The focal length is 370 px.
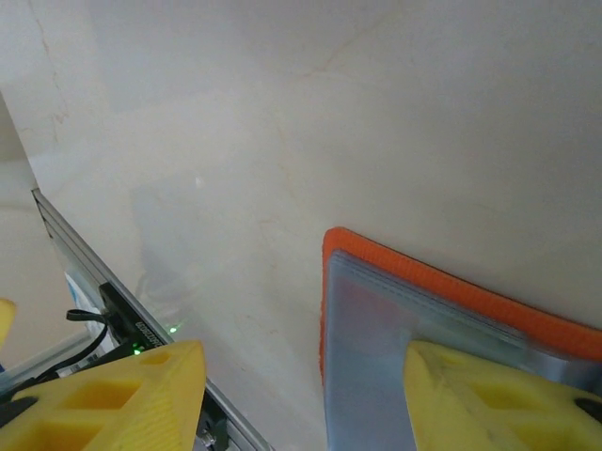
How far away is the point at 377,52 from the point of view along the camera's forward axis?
0.079m

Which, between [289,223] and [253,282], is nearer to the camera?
[289,223]

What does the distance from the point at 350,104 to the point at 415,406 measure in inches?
2.89

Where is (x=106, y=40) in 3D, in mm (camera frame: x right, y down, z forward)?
(-88, -84, 167)

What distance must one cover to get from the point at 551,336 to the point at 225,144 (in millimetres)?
111

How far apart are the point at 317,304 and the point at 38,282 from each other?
582mm

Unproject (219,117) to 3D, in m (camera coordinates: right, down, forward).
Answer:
(-0.028, -0.038, 0.130)

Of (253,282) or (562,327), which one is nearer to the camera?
(562,327)

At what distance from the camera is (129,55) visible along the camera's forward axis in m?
0.158

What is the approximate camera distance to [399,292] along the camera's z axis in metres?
0.096

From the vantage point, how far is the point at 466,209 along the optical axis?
79 mm

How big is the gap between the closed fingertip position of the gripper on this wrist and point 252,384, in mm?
129

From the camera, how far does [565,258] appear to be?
0.069 m

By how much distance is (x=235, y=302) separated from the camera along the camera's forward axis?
18.0cm

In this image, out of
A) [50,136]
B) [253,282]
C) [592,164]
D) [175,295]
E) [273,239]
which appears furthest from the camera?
[50,136]

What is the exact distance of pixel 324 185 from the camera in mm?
107

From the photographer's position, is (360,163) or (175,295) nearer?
(360,163)

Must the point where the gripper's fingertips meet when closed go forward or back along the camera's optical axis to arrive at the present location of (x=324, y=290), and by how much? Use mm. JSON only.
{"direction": "forward", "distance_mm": 29}

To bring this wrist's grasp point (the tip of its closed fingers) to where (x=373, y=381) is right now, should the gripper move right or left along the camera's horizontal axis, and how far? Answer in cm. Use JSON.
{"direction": "right", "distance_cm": 2.2}

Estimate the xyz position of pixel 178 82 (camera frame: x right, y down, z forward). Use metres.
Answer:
(-0.046, -0.054, 0.139)

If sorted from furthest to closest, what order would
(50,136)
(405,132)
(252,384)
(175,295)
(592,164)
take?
(50,136)
(175,295)
(252,384)
(405,132)
(592,164)

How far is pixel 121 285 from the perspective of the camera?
34.0 centimetres

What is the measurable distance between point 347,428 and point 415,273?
77 mm

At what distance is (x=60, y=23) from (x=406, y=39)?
0.207 meters

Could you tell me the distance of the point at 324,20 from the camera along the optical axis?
0.085 m

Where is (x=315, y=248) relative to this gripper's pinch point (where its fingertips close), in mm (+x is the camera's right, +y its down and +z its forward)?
(4, -26, 27)

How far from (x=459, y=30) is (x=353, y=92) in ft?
0.088
